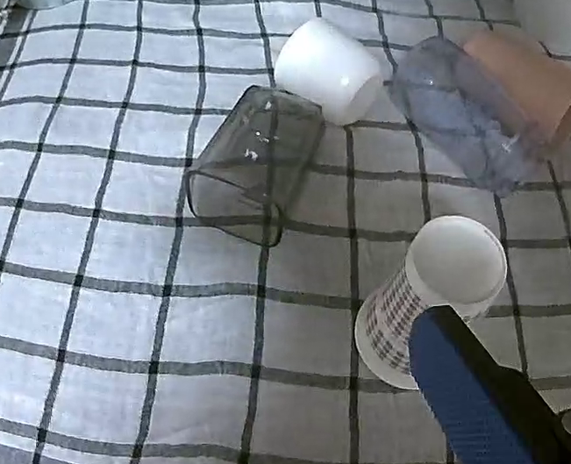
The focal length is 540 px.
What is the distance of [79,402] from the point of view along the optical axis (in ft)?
0.955

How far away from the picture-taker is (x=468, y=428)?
0.089 meters

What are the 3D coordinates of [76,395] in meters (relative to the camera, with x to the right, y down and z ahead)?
(-0.119, 0.100, 0.293)

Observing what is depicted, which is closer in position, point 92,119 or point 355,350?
point 355,350

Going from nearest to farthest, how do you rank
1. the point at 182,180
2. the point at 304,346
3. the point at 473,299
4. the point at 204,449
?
the point at 473,299 < the point at 204,449 < the point at 304,346 < the point at 182,180

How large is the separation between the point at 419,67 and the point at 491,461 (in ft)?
1.123

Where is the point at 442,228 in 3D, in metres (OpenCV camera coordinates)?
(0.079, 0.000, 0.263)

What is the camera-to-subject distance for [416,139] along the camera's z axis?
416 mm

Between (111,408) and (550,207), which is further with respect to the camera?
(550,207)

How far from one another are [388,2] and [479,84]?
7.56 inches

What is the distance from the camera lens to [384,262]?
0.356 metres

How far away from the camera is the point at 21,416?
0.281m

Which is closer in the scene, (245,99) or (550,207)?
(245,99)

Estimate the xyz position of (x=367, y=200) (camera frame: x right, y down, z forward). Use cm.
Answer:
(5.9, -2.1, 38.2)

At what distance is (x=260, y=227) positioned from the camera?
0.364 metres

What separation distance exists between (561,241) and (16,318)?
1.271ft

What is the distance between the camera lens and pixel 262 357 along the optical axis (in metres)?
0.317

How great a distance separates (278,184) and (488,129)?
15.4 cm

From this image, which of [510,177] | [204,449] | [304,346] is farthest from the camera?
[510,177]

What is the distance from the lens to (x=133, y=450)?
0.919ft

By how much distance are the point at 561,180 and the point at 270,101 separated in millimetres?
250

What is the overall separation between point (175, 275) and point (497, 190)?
0.242m

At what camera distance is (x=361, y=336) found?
320 millimetres
